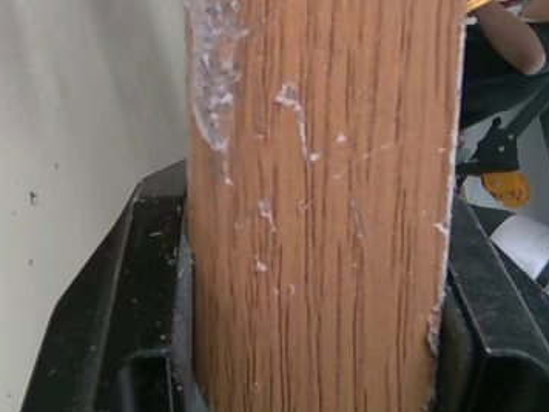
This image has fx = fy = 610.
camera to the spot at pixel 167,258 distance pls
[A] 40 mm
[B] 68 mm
[B] 68 mm
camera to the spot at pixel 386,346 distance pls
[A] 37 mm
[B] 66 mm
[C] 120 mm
[B] 66 mm
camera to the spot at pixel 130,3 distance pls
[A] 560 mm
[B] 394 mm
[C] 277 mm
[C] 277 mm
